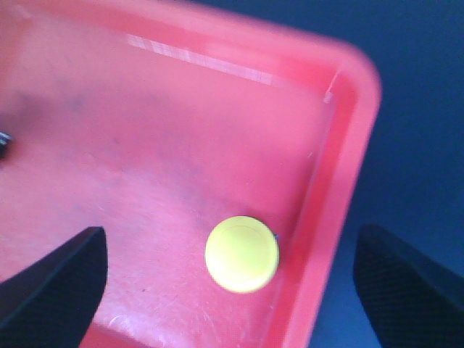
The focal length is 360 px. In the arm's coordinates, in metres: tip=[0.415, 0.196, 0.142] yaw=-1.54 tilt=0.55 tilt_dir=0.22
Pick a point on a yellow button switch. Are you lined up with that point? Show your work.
Yellow button switch: pixel (242, 249)
Where the gripper would land: (244, 242)
Gap right in the picture ≈ -0.001 m
Gap up in the picture ≈ -0.004 m
Picture right, in the arm's axes = (cos(yaw), sin(yaw)) = (cos(-1.54), sin(-1.54)) = (0.031, -1.000)
Picture up, in the arm's axes = (-sin(yaw), cos(yaw)) = (1.000, 0.031)
Move = gap right * picture right + gap up * picture up = -0.001 * (0.031, -1.000) + (-0.004) * (1.000, 0.031) = (-0.004, 0.001) m
New position = tip + move = (0.415, 0.196) + (-0.004, 0.001) = (0.411, 0.197) m
Distance to move = sqrt((-0.004)^2 + 0.001^2) = 0.004 m
Lined up (within 0.02 m)? 0.004 < 0.02, so yes
